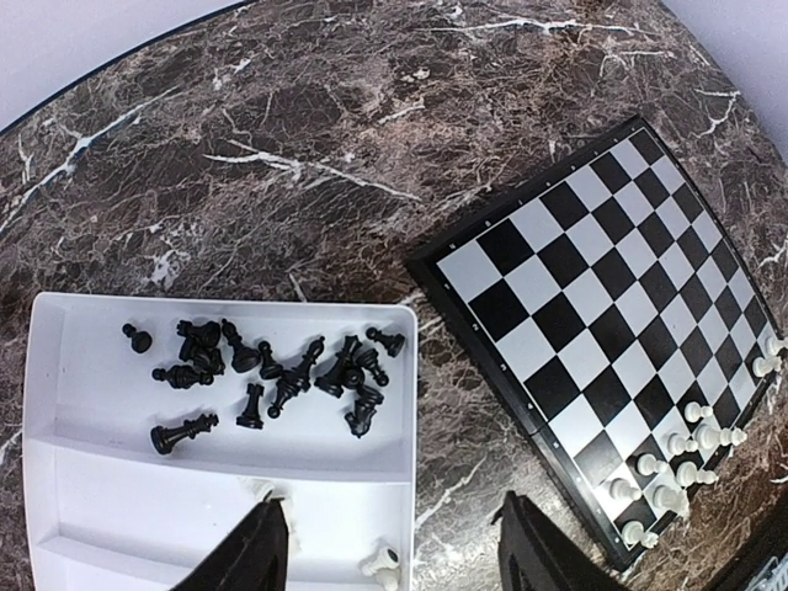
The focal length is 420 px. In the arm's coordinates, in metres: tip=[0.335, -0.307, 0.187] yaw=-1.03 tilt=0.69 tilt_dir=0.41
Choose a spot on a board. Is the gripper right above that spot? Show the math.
Board: pixel (600, 296)
Where the gripper would land: (364, 452)
Gap right in the picture ~ 0.168 m
Gap up in the picture ~ 0.097 m
Picture right, in the arm's axes = (cos(yaw), sin(yaw)) = (cos(-1.03), sin(-1.03)) = (0.515, -0.857)
Picture up, in the arm's axes = (-sin(yaw), cos(yaw)) = (0.857, 0.515)
Move = gap right * picture right + gap up * picture up = 0.168 * (0.515, -0.857) + 0.097 * (0.857, 0.515) = (0.170, -0.094) m
New position = tip + move = (0.335, -0.307) + (0.170, -0.094) = (0.505, -0.401) m
Length of the move = sqrt(0.170**2 + (-0.094)**2) = 0.194 m
Lined up (within 0.02 m)? 0.194 >= 0.02, so no
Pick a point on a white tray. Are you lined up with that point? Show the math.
White tray: pixel (118, 522)
Where the gripper would land: (364, 452)
Gap right in the picture ~ -0.176 m
Gap up in the picture ~ -0.062 m
Picture right, in the arm's axes = (cos(yaw), sin(yaw)) = (cos(-1.03), sin(-1.03)) = (0.515, -0.857)
Picture up, in the arm's axes = (-sin(yaw), cos(yaw)) = (0.857, 0.515)
Move = gap right * picture right + gap up * picture up = -0.176 * (0.515, -0.857) + (-0.062) * (0.857, 0.515) = (-0.144, 0.119) m
New position = tip + move = (0.335, -0.307) + (-0.144, 0.119) = (0.191, -0.188) m
Length of the move = sqrt((-0.144)**2 + 0.119**2) = 0.187 m
Lined up (within 0.02 m)? 0.187 >= 0.02, so no
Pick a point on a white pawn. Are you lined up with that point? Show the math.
White pawn: pixel (693, 411)
Where the gripper would land: (364, 452)
Gap right in the picture ~ 0.247 m
Gap up in the picture ~ 0.006 m
Picture right, in the arm's axes = (cos(yaw), sin(yaw)) = (cos(-1.03), sin(-1.03)) = (0.515, -0.857)
Picture up, in the arm's axes = (-sin(yaw), cos(yaw)) = (0.857, 0.515)
Move = gap right * picture right + gap up * picture up = 0.247 * (0.515, -0.857) + 0.006 * (0.857, 0.515) = (0.132, -0.209) m
New position = tip + move = (0.335, -0.307) + (0.132, -0.209) = (0.467, -0.516) m
Length of the move = sqrt(0.132**2 + (-0.209)**2) = 0.247 m
Lined up (within 0.02 m)? 0.247 >= 0.02, so no
